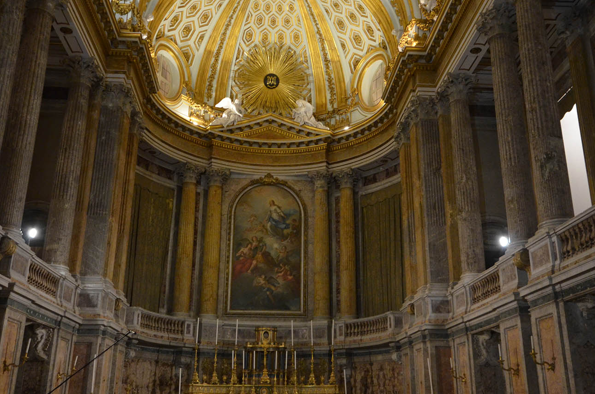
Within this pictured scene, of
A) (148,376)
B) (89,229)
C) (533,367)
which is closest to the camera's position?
(533,367)

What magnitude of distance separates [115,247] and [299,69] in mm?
12264

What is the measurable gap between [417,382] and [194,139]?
1278cm

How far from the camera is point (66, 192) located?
15709mm

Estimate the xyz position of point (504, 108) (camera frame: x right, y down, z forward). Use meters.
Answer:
(4.65, -1.99, 13.86)

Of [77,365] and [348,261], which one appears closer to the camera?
[77,365]

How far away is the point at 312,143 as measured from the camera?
25275 mm

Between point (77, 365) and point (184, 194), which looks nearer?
point (77, 365)

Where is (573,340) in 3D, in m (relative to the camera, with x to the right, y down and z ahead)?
(4.59, 2.38, 10.26)

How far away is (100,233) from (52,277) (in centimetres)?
287

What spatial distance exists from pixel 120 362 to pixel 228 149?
10.2 m

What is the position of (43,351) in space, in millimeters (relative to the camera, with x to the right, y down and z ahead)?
(-5649, 3443, 13914)

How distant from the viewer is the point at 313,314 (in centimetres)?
2329

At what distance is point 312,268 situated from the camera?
24.2m

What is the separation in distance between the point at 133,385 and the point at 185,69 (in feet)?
41.4

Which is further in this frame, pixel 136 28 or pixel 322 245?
pixel 322 245

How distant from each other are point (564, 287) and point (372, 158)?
45.6 ft

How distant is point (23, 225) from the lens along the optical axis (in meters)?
19.2

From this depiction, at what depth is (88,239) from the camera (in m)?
17.0

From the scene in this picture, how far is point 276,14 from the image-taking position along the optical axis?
85.3 feet

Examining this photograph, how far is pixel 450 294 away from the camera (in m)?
16.8

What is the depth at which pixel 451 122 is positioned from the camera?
17984 mm

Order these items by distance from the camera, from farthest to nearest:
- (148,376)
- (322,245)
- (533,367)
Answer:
1. (322,245)
2. (148,376)
3. (533,367)
